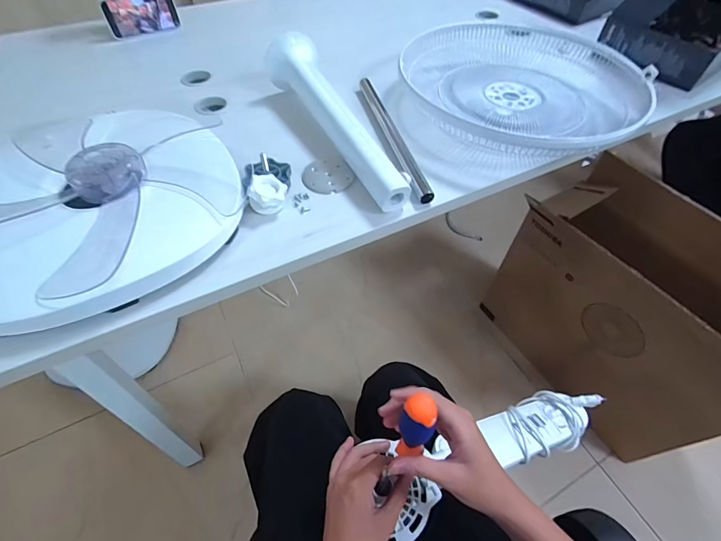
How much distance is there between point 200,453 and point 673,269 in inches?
50.43

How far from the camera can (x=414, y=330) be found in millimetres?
1289

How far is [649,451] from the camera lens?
37.05 inches

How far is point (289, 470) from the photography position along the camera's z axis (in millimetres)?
579

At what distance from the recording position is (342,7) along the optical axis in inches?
42.85

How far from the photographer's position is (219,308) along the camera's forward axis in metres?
1.263

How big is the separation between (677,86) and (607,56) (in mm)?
165

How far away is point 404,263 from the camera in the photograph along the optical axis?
132.8 centimetres

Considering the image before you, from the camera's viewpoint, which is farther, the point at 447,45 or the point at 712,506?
the point at 712,506

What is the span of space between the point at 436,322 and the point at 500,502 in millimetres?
966

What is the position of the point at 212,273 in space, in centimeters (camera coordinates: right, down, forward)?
(-19.7, 0.4, 48.5)

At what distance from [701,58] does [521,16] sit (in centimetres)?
41.7

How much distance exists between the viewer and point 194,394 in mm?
1083

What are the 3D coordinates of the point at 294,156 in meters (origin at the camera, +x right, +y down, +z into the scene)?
(-0.111, -0.192, 0.612)

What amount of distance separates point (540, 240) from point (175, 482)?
3.707ft

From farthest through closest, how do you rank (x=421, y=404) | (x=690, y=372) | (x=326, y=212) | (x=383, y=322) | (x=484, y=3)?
(x=383, y=322) → (x=484, y=3) → (x=690, y=372) → (x=326, y=212) → (x=421, y=404)

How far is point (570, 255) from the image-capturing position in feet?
2.886

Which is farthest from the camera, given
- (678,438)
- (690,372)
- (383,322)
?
(383,322)

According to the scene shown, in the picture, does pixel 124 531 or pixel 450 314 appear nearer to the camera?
pixel 124 531

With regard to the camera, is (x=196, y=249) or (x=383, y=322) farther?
(x=383, y=322)

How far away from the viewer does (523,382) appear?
1142mm

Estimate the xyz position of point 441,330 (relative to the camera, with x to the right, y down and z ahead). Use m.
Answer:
(0.286, 0.210, 1.282)

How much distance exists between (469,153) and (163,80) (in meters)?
0.643
